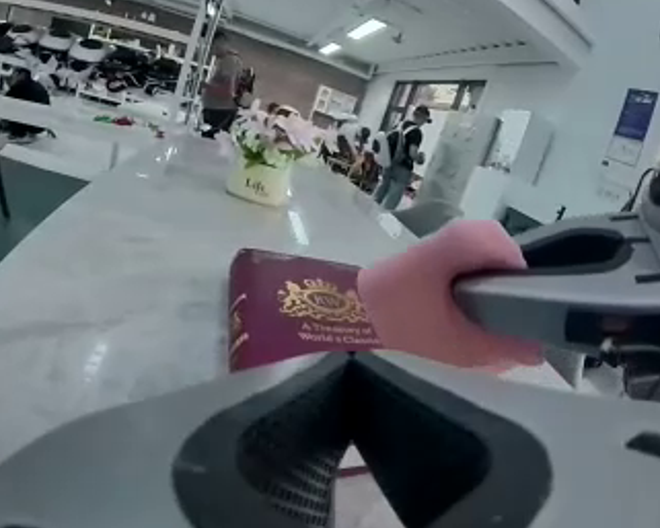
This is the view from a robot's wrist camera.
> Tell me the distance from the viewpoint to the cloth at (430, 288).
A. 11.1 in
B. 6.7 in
B.
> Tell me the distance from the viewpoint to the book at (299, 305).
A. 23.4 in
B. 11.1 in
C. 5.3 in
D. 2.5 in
B.
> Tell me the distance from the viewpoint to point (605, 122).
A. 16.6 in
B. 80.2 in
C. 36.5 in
B.
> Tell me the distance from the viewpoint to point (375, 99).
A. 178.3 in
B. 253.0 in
A.
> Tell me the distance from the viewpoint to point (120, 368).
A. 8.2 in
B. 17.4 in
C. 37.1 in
A.
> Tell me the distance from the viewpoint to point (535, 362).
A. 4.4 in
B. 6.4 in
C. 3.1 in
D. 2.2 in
B.
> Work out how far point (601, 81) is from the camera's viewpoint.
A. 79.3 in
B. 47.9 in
A.
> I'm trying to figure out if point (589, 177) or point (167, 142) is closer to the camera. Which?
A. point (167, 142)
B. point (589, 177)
A.
